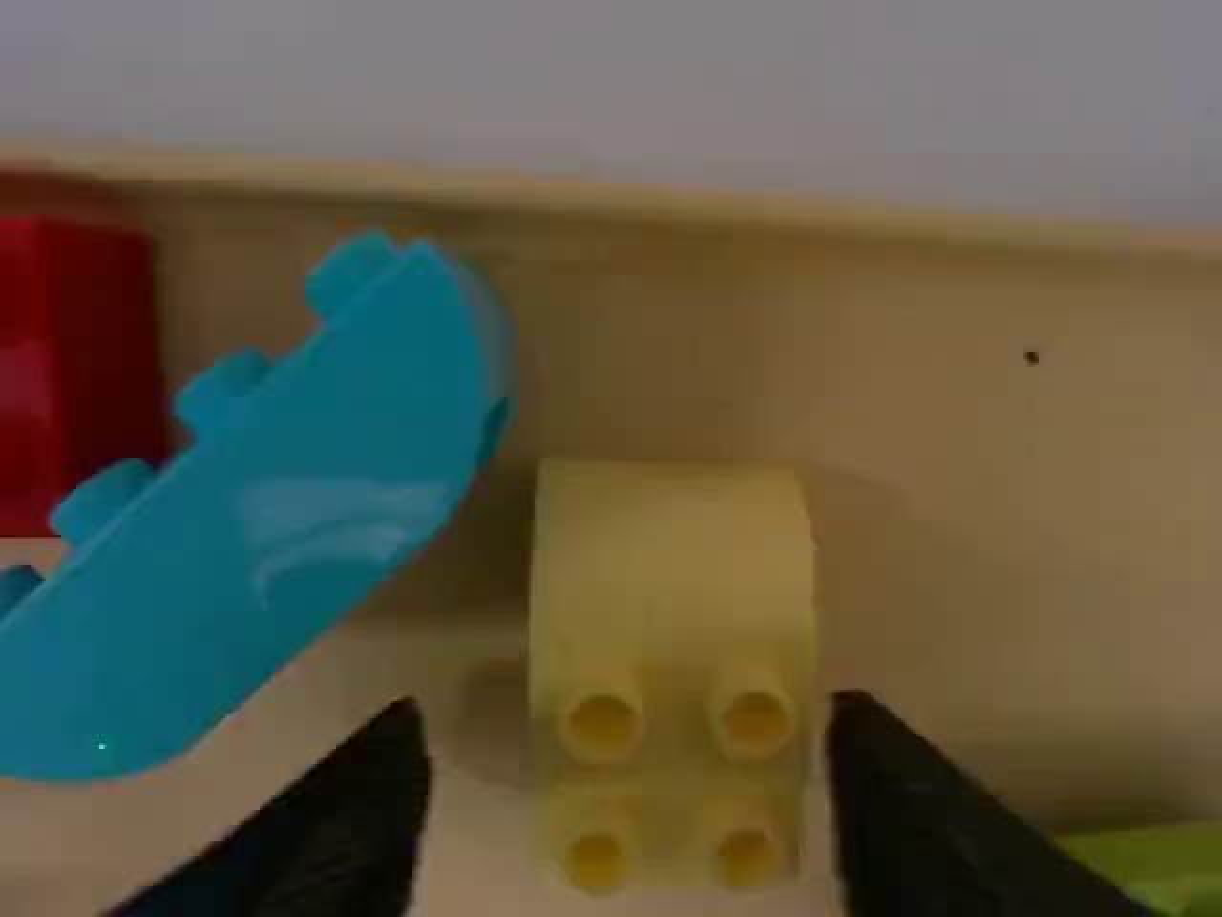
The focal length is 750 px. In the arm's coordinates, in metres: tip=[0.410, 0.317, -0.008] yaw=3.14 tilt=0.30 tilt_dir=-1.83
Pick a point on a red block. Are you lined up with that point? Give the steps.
Red block: at (77, 365)
Going straight down, the gripper lands at: (631, 736)
Offset right in the picture ≈ -0.058 m
Offset up in the picture ≈ 0.048 m
Picture right, in the arm's axes = (cos(yaw), sin(yaw)) = (cos(3.14), sin(3.14)) = (-1.000, 0.002)
Picture up, in the arm's axes = (-sin(yaw), cos(yaw)) = (-0.002, -1.000)
Move = offset right × picture right + offset up × picture up = -0.058 × (-1.000, 0.002) + 0.048 × (-0.002, -1.000) = (0.058, -0.048) m
Goal = tip + move = (0.410, 0.317) + (0.058, -0.048) = (0.468, 0.269) m
Length of the move = √(0.058² + (-0.048)²) = 0.075 m
Lined up (within 0.02 m)? 0.075 ≥ 0.02, so no
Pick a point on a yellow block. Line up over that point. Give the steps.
Yellow block: at (673, 575)
Going straight down, the gripper lands at: (631, 736)
Offset right in the picture ≈ 0.004 m
Offset up in the picture ≈ 0.024 m
Picture right, in the arm's axes = (cos(yaw), sin(yaw)) = (cos(3.14), sin(3.14)) = (-1.000, 0.002)
Picture up, in the arm's axes = (-sin(yaw), cos(yaw)) = (-0.002, -1.000)
Move = offset right × picture right + offset up × picture up = 0.004 × (-1.000, 0.002) + 0.024 × (-0.002, -1.000) = (-0.004, -0.024) m
Goal = tip + move = (0.410, 0.317) + (-0.004, -0.024) = (0.406, 0.293) m
Length of the move = √((-0.004)² + (-0.024)²) = 0.024 m
Lined up before moving (within 0.02 m)? 0.024 ≥ 0.02, so no
